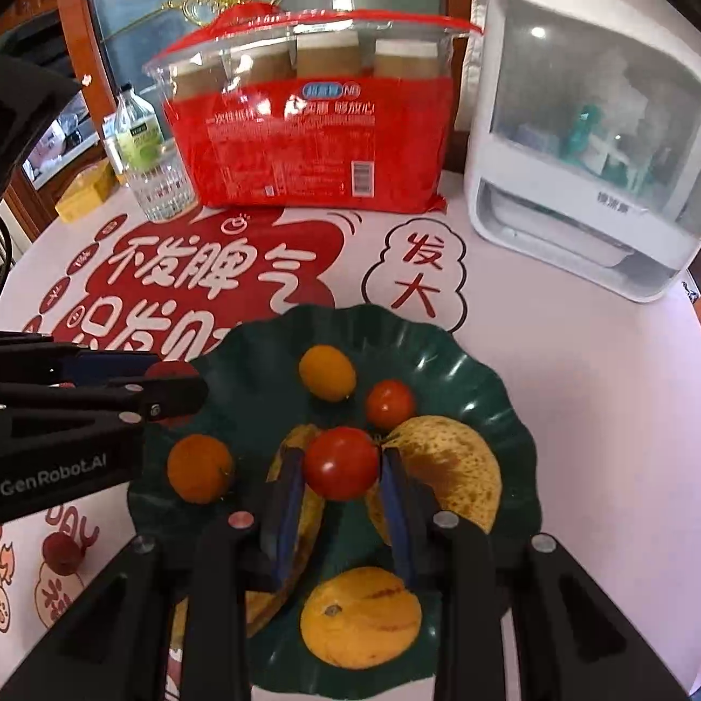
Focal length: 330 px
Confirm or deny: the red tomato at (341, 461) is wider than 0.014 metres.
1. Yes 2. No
1
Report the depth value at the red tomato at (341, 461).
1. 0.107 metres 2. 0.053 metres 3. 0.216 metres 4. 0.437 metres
1
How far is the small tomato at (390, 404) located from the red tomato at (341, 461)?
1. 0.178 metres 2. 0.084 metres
2
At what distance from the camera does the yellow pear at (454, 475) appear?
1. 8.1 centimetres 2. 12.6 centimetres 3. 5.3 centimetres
2
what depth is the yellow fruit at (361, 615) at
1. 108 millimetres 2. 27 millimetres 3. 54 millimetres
1
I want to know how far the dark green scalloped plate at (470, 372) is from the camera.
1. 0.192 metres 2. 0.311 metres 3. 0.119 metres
1
